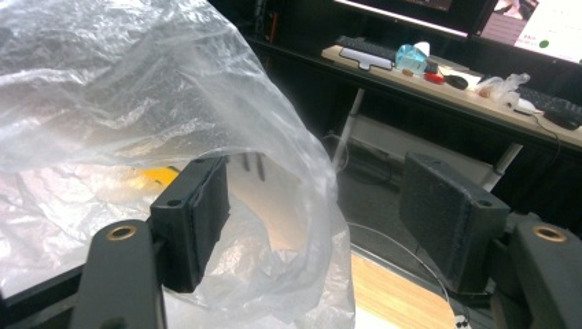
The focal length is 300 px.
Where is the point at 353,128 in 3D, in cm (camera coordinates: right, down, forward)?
(34.5, -19.8, 164.1)

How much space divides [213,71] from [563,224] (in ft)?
7.45

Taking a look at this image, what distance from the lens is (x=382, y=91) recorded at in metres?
0.95

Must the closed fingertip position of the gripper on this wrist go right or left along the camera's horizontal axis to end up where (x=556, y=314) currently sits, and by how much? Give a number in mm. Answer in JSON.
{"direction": "right", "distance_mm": 35}

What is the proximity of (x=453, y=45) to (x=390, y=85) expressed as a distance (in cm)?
55.9

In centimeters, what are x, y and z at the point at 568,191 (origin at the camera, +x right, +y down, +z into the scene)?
(150.9, 14.7, 160.7)

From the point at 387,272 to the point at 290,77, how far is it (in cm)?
154.4

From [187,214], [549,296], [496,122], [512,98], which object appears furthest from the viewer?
[512,98]

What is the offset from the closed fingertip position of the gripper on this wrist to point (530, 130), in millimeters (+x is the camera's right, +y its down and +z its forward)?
(692, -104, 752)

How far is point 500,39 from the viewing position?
1172 mm

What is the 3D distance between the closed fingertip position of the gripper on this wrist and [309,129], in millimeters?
1758

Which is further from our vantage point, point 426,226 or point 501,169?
point 501,169

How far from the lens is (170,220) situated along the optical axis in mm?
70

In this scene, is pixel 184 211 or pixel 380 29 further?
pixel 380 29

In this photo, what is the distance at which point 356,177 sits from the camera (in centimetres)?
178.7

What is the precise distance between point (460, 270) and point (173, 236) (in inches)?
2.85

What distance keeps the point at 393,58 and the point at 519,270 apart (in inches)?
49.82

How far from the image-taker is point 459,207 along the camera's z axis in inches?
3.03

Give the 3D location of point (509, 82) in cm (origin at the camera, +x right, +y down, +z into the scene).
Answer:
(74.9, -27.8, 101.1)

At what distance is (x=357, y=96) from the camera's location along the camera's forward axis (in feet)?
4.96

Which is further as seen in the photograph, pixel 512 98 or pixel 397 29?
pixel 397 29

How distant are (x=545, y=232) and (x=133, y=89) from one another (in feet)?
0.49

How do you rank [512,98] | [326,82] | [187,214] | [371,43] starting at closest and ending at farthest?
[187,214] → [512,98] → [371,43] → [326,82]

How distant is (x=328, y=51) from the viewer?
1139 millimetres

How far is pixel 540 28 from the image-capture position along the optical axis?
109.1cm

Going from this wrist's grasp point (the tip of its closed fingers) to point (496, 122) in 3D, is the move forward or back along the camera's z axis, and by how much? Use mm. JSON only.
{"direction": "forward", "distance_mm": 771}

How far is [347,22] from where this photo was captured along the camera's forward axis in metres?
1.50
